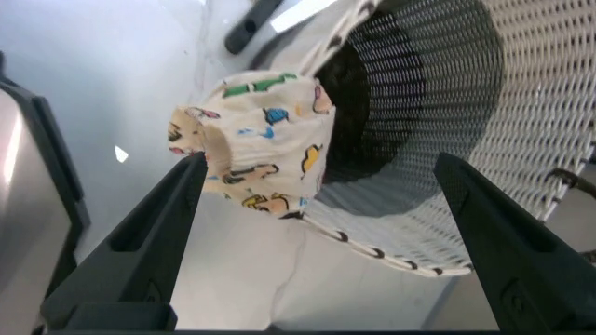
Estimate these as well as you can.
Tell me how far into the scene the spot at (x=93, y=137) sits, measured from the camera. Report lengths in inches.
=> Roughly 20.6in
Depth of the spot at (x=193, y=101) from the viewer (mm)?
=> Roughly 581mm
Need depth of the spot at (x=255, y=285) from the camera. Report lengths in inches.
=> Roughly 29.2in
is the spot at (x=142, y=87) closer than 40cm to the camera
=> No
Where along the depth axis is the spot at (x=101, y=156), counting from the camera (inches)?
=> Roughly 21.2in
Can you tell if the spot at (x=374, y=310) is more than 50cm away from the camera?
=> Yes
